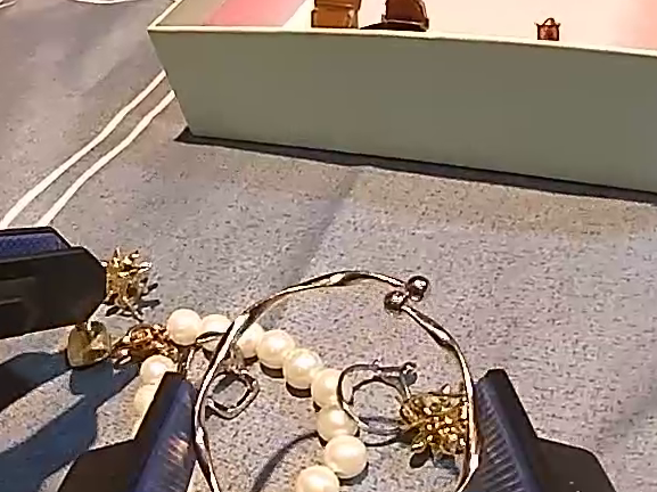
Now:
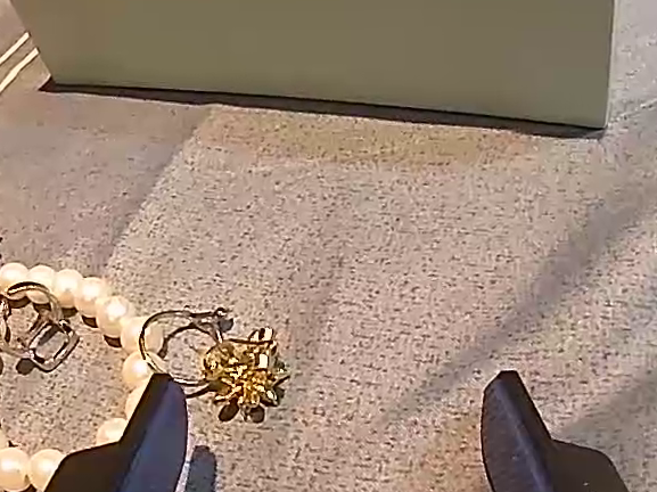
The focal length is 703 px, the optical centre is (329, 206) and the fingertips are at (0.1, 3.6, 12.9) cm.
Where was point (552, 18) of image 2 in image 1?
out of view
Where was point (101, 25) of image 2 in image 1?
[248, 82]
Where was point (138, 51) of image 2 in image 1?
[285, 110]
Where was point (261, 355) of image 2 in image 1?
[455, 408]
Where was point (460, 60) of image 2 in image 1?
[608, 138]
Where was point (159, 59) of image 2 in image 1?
[307, 119]
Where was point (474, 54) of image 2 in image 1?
[621, 132]
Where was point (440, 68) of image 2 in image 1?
[588, 145]
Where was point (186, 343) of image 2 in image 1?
[372, 395]
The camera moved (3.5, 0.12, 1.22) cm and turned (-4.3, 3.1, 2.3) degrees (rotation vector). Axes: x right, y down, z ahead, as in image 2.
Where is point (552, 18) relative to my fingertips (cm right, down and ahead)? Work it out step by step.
Match in image 1: out of view, so can't triangulate
Depth by eye: about 15.9 cm
Right of the camera: about 5.4 cm
Down from the camera: about -4.5 cm
Offset = (right, down, depth) - fingertips = (5.4, -4.5, 15.9) - (0.1, 3.6, 12.9) = (5.3, -8.1, 3.0) cm
Between the fingers? no
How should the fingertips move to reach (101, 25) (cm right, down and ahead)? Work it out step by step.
Match in image 1: (248, 82)
Lens distortion: too large to triangulate
Depth by eye: about 21.6 cm
Right of the camera: about -7.5 cm
Down from the camera: about -5.9 cm
Offset = (right, down, depth) - fingertips = (-7.5, -5.9, 21.6) - (0.1, 3.6, 12.9) = (-7.6, -9.5, 8.7) cm
Between the fingers? no
